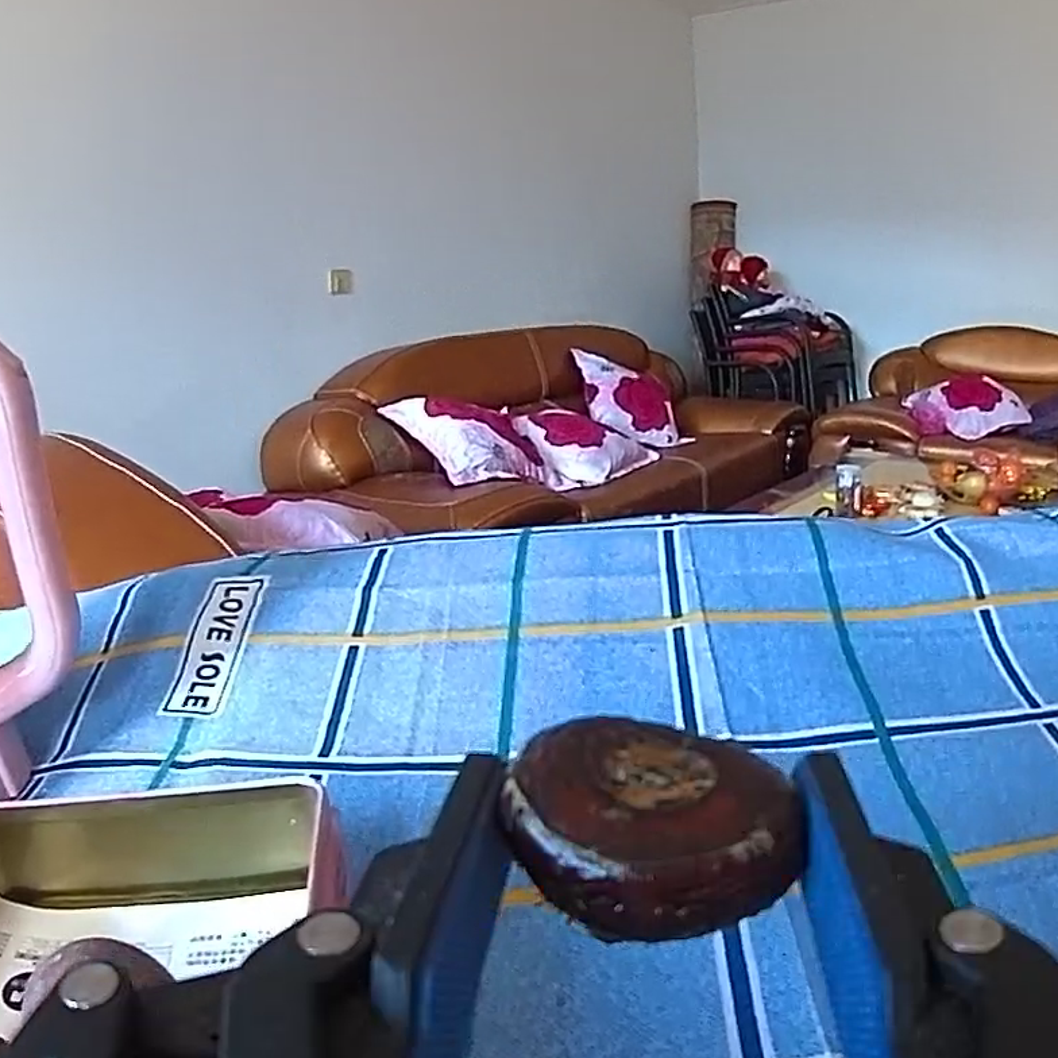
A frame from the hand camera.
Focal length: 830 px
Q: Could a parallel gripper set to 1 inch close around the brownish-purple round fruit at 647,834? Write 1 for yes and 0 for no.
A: 0
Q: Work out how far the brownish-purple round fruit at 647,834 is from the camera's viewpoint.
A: The camera is 3.9 inches from the brownish-purple round fruit at 647,834.
